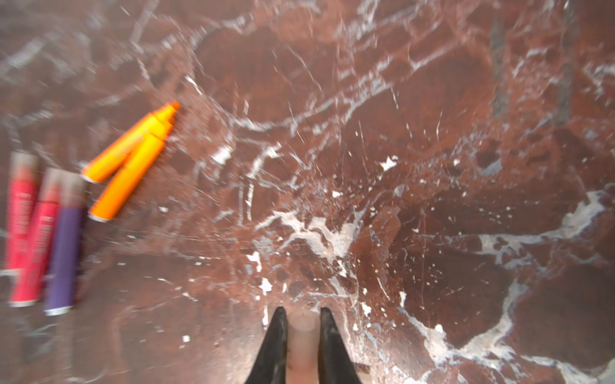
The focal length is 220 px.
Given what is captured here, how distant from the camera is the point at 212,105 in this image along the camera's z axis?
0.760 feet

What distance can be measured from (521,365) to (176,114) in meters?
0.35

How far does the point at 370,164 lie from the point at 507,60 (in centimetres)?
14.1

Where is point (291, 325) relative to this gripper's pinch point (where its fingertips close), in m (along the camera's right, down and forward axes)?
(-0.002, -0.001, -0.008)

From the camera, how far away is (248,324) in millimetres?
180

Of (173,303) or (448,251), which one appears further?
(173,303)

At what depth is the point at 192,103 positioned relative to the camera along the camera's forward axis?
23.7 cm

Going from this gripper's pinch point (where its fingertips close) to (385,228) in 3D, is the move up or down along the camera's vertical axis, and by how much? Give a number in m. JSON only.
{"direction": "up", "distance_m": 0.024}

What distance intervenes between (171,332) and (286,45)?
0.924ft

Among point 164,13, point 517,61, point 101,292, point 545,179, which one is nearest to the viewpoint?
point 545,179

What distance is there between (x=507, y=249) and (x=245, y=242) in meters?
0.20

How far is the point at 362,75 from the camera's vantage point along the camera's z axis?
0.672ft

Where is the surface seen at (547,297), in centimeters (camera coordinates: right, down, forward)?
(16.9, 6.6, 14.7)

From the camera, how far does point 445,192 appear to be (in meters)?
0.17

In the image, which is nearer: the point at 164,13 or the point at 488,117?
the point at 488,117

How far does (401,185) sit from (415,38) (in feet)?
0.44

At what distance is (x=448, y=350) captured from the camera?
0.496ft

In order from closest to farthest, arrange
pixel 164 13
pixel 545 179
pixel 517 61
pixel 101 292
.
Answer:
pixel 545 179
pixel 517 61
pixel 101 292
pixel 164 13

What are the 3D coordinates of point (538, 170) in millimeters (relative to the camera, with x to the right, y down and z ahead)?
(180, -17, 162)

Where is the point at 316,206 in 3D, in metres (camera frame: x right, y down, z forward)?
(0.015, 0.011, 0.189)

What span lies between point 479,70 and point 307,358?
242 millimetres

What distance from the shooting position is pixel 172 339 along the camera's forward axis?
0.19m

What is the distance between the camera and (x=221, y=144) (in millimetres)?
220

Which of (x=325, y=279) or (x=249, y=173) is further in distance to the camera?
(x=249, y=173)

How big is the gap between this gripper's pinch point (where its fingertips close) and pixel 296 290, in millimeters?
87

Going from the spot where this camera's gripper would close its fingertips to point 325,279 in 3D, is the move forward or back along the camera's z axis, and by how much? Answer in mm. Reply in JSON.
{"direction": "forward", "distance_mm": 81}

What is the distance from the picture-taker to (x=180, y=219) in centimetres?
21.2
